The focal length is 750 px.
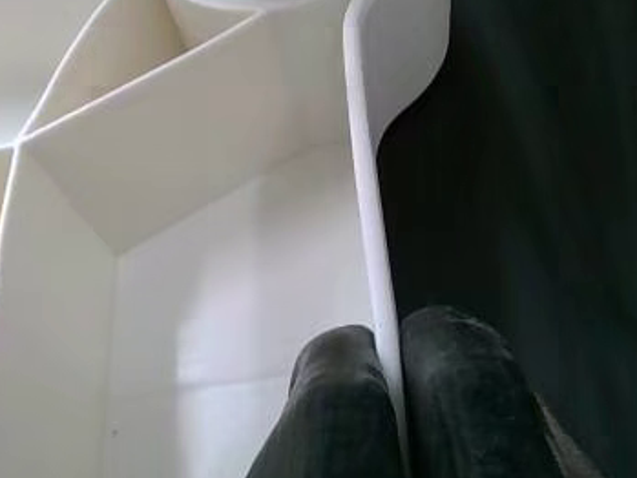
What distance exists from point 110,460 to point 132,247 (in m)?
0.057

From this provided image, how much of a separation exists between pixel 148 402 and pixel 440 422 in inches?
4.17

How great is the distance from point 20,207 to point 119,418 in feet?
0.163

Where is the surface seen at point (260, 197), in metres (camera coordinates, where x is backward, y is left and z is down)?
(-0.185, 0.014, -0.010)

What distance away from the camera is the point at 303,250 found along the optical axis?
17.2cm

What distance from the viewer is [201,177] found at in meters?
0.184

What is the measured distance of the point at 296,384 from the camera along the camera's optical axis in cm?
8.1

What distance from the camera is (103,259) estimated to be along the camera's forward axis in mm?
183

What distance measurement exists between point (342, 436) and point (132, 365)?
4.39 inches

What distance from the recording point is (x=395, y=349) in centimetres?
8.5

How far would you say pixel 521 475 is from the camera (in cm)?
6.0

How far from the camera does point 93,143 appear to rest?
6.62 inches

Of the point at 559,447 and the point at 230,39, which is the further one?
the point at 230,39

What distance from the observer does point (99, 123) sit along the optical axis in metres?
0.166

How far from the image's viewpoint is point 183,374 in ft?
0.531

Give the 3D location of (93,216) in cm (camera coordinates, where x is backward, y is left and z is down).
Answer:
(-18.1, 5.4, -0.5)

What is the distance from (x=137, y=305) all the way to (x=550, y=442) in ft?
0.429

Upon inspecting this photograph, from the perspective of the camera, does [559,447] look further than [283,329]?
No

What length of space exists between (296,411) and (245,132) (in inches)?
4.58

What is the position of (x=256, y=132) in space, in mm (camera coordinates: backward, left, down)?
(-181, 15, -25)
